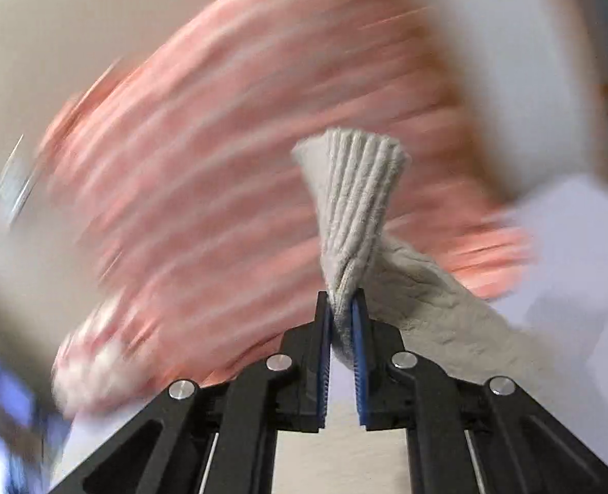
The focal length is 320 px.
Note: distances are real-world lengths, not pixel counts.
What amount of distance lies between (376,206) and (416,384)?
6.6cm

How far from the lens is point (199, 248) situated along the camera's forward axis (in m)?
0.327

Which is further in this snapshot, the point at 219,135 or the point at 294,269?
the point at 294,269

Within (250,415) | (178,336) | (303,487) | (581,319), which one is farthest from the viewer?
(178,336)

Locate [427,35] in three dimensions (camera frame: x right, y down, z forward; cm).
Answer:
(13.0, -22.9, 26.8)

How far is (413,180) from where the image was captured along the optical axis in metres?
0.301

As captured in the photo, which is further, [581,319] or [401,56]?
[401,56]

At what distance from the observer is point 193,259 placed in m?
0.334

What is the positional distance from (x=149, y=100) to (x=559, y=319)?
1.442 ft

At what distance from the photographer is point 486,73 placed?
0.298 metres

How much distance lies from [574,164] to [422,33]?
1.005 ft

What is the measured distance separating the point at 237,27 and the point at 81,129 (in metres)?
0.229

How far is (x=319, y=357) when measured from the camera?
0.083 m

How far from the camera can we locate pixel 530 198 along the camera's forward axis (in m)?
0.328

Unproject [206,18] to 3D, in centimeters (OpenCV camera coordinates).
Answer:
(-10.5, -22.1, 24.3)

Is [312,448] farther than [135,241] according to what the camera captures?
No

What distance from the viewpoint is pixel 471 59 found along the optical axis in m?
0.291

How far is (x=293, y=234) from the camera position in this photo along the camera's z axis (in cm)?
31.4

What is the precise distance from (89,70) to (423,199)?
481 millimetres

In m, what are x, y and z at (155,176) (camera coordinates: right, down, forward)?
(-0.157, -0.069, 0.298)

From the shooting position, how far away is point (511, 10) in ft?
0.831

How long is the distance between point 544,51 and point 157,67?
1.596 feet

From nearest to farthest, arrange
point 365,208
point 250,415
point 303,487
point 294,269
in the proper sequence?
point 250,415, point 365,208, point 303,487, point 294,269
